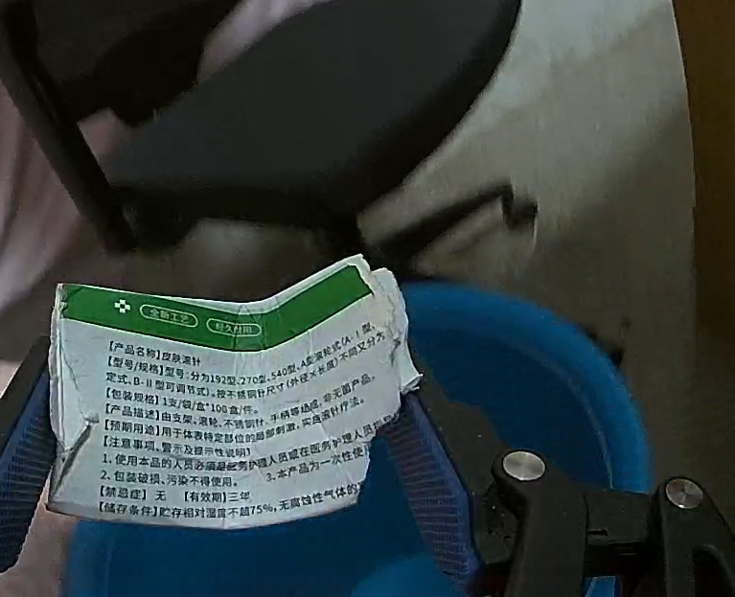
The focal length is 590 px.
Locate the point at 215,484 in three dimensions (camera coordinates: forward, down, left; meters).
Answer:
(0.104, 0.035, 0.027)

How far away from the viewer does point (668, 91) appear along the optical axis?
119.5 centimetres

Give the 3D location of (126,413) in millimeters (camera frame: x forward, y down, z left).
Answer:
(97, 22, 42)

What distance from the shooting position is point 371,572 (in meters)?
0.47

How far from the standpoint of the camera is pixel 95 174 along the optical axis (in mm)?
481

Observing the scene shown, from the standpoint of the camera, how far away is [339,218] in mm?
413

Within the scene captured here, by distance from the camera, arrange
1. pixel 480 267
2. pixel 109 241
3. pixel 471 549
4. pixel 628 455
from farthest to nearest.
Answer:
pixel 480 267 > pixel 109 241 > pixel 628 455 > pixel 471 549

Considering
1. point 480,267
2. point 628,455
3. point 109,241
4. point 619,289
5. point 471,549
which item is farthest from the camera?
point 480,267

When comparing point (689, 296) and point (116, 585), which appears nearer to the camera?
point (116, 585)

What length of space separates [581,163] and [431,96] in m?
0.79

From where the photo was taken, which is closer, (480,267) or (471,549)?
(471,549)

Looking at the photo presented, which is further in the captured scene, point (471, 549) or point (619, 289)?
point (619, 289)

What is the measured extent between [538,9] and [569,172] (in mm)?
457

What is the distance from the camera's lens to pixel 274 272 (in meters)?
1.20

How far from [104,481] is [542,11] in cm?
146.7

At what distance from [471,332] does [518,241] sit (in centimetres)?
76.3

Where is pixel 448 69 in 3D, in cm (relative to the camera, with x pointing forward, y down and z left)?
(47.4, -18.9, -7.6)

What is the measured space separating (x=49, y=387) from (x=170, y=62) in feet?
2.54

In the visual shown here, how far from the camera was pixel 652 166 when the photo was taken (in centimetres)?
105.1

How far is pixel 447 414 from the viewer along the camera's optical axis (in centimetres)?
10.5

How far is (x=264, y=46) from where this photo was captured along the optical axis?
67.6 cm

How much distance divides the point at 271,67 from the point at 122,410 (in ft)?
1.85

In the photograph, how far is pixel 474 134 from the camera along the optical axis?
132.8 cm
